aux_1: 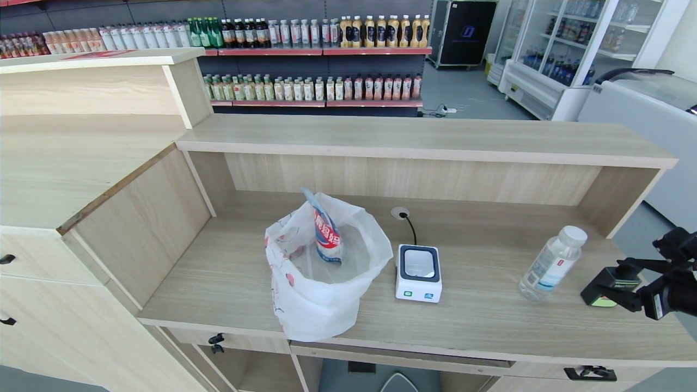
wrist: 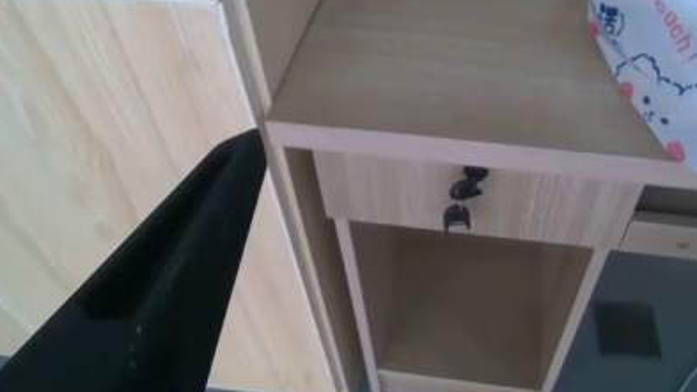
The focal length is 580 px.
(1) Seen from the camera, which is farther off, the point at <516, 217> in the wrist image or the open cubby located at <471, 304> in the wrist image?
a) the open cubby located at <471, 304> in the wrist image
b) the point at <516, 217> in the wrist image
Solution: a
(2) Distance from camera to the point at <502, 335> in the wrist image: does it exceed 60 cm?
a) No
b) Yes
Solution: b
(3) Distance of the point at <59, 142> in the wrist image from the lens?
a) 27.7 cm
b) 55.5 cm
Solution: b
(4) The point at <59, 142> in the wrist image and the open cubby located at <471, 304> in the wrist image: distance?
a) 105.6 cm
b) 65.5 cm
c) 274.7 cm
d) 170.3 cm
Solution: b
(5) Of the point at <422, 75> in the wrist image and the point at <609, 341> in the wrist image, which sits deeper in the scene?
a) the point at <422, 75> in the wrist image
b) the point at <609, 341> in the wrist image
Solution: b
